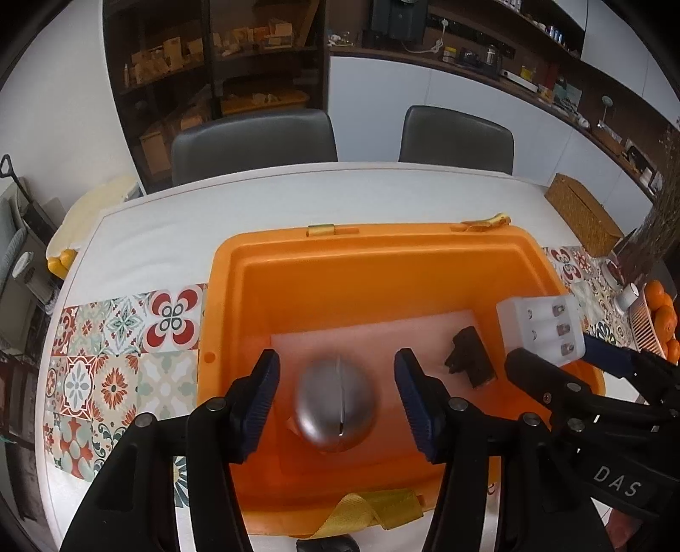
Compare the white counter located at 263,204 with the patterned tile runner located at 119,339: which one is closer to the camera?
patterned tile runner
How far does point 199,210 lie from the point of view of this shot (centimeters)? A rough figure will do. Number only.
43
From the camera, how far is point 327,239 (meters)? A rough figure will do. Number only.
0.19
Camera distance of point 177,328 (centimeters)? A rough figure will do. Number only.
29
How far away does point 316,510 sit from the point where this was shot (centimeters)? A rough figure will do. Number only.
9
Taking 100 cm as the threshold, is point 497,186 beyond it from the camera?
nope
